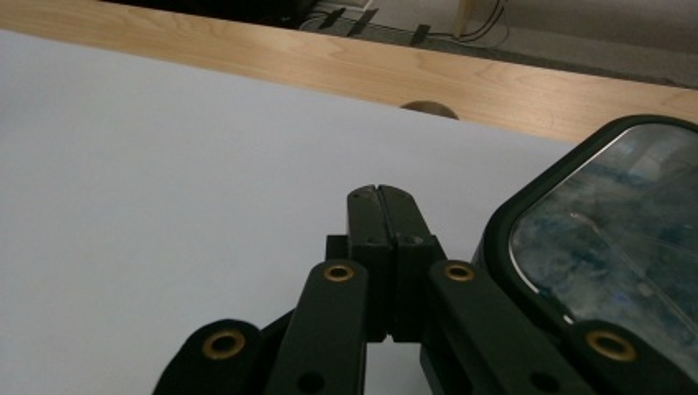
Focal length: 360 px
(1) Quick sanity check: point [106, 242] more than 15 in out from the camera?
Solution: No
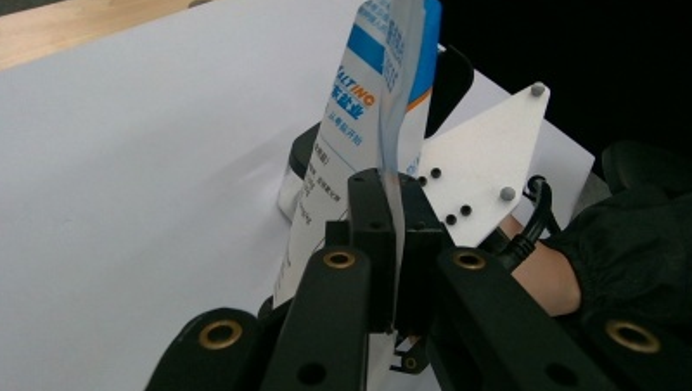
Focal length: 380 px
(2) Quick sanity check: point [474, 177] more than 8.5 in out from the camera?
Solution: No
